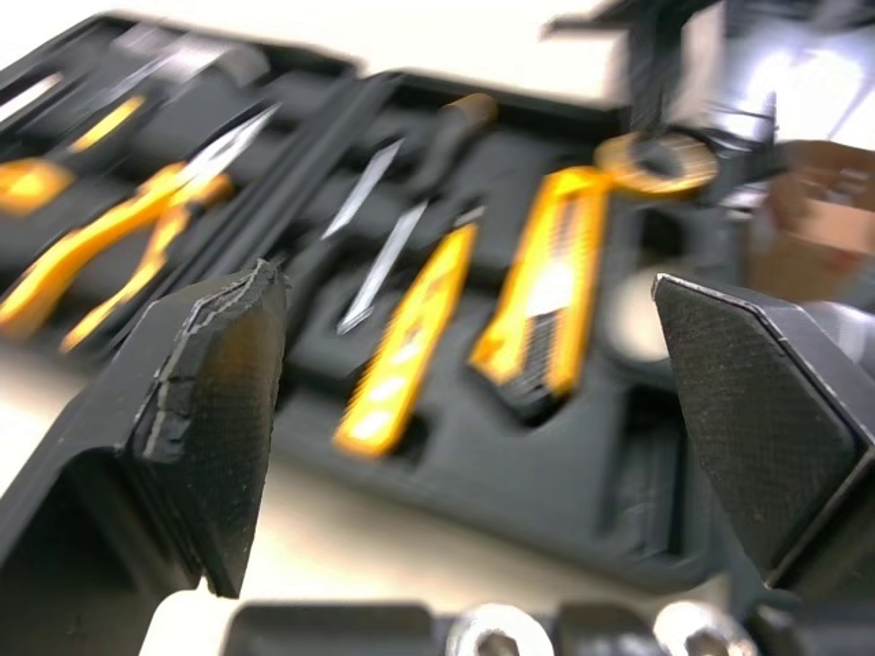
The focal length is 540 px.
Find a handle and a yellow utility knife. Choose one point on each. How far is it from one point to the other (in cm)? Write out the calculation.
Handle: pixel (462, 116), depth ≈ 28.7 cm
Yellow utility knife: pixel (527, 354), depth ≈ 20.3 cm
Gap across the image ≈ 12.4 cm
Depth gap = 28.7 - 20.3 = 8.4 cm
Distance = sqrt(gap across the image^2 + depth gap^2) = sqrt(12.4^2 + 8.4^2) = 15.0 cm
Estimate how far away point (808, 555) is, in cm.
6.4
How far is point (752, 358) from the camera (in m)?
0.072
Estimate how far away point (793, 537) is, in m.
0.065
